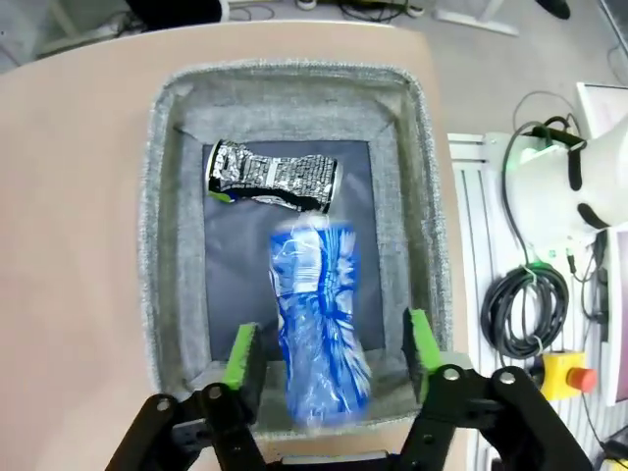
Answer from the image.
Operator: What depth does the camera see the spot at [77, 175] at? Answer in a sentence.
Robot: Relative to the camera, the spot at [77, 175] sits at a depth of 31.3 cm.
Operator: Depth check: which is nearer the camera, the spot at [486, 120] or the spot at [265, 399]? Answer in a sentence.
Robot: Between the spot at [486, 120] and the spot at [265, 399], the one closer to the camera is the spot at [265, 399].
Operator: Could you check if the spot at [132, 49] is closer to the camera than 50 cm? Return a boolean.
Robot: True
